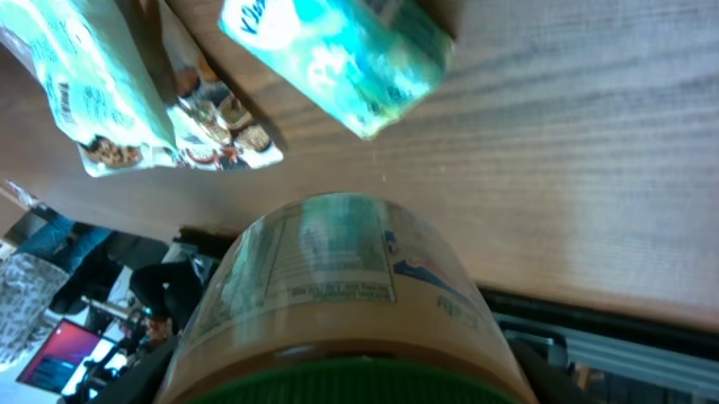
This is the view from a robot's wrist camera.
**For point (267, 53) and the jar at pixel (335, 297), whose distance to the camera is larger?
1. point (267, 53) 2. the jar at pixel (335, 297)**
1

